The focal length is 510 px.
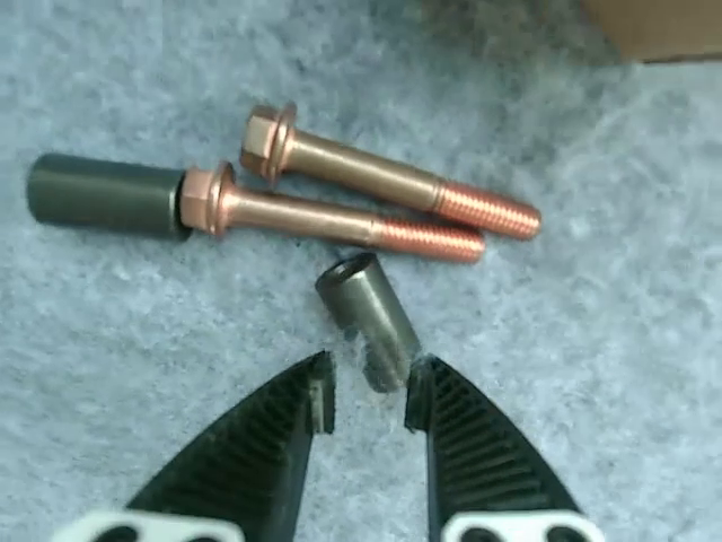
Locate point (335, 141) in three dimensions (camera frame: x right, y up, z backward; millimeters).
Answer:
(-9, 31, -120)

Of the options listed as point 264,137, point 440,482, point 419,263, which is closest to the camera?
point 440,482

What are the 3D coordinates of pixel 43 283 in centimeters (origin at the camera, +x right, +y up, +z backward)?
(-9.1, -0.3, -14.1)

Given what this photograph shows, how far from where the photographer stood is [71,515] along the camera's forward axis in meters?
0.17

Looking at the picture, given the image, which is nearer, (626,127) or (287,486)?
(287,486)

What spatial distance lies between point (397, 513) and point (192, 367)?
0.08 m

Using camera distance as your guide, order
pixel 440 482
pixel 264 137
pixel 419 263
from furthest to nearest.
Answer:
pixel 419 263 > pixel 264 137 > pixel 440 482

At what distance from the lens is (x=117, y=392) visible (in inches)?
6.02

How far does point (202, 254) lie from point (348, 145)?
0.05m

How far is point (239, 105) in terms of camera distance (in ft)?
0.41

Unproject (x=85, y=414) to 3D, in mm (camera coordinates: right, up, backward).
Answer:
(-88, -44, -156)

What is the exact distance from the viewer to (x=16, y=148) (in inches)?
5.05

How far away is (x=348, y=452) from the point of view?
6.30 inches

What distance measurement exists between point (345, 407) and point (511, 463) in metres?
0.07

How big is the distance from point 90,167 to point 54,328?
55 millimetres

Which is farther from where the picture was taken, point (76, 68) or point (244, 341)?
point (244, 341)

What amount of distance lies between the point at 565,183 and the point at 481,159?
0.02 m

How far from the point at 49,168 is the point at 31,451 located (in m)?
0.10

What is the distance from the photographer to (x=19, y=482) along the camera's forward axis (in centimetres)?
16.5

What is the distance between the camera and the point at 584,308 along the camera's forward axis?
0.468 feet

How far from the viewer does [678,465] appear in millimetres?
161

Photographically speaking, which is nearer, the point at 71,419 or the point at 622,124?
the point at 622,124

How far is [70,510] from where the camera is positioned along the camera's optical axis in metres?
0.17
